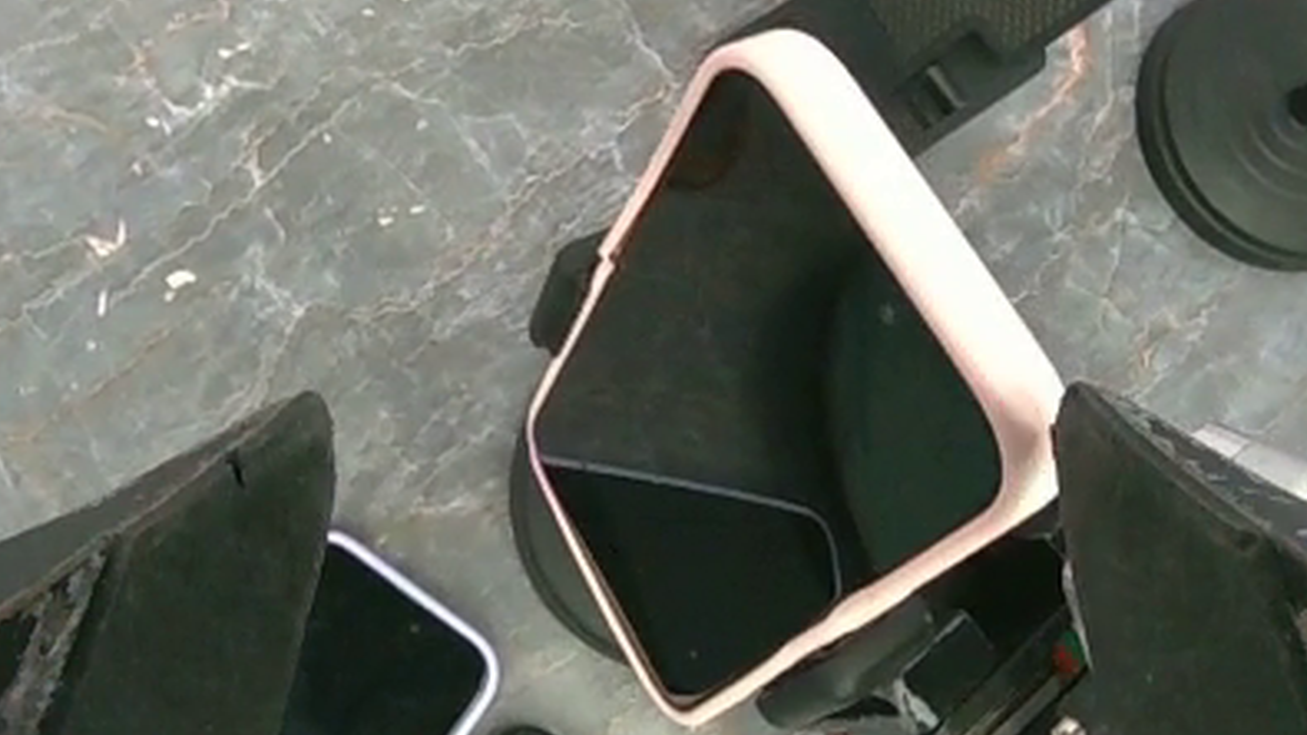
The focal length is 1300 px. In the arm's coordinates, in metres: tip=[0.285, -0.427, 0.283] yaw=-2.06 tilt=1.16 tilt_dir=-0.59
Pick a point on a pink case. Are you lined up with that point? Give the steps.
Pink case: at (789, 362)
Spot straight below the gripper: (554, 524)
Offset right in the picture ≈ 0.023 m
Offset up in the picture ≈ 0.016 m
Picture right, in the arm's axes = (cos(yaw), sin(yaw)) = (cos(-2.06), sin(-2.06)) = (-0.470, -0.883)
Picture up, in the arm's axes = (-sin(yaw), cos(yaw)) = (0.883, -0.470)
Move = offset right × picture right + offset up × picture up = 0.023 × (-0.470, -0.883) + 0.016 × (0.883, -0.470) = (0.003, -0.028) m
Target = tip + move = (0.285, -0.427) + (0.003, -0.028) = (0.288, -0.455) m
Distance to move = √(0.003² + (-0.028)²) = 0.028 m
Lined up (within 0.02 m)? 0.028 ≥ 0.02, so no
